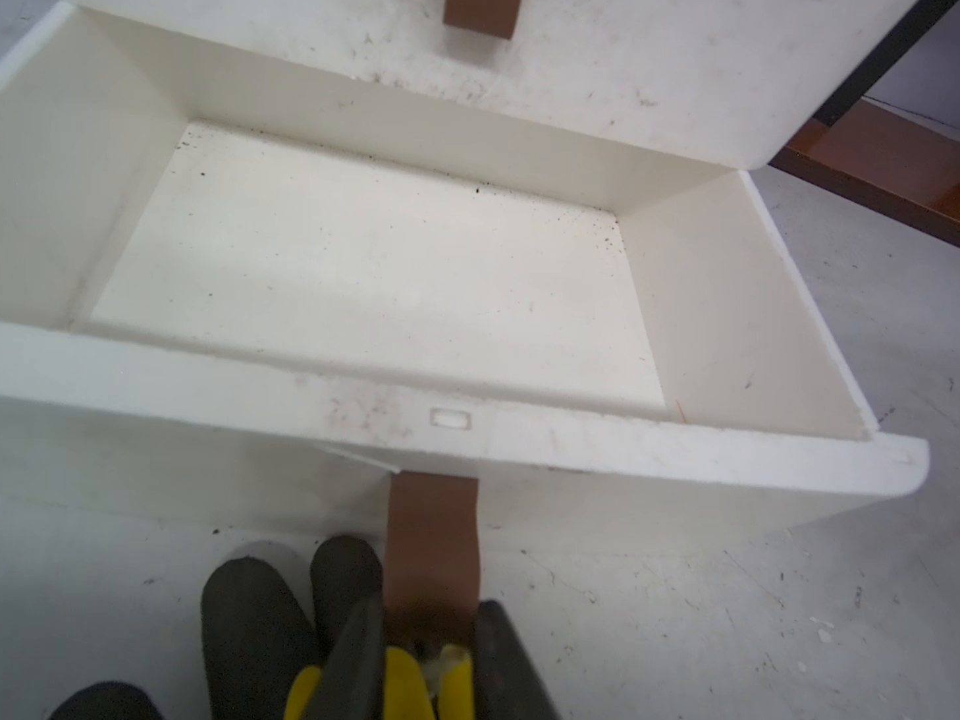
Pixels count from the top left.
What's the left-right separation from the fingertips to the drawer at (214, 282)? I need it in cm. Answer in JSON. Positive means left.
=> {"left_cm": 8.7}
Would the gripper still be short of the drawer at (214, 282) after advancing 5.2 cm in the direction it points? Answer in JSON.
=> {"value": true}
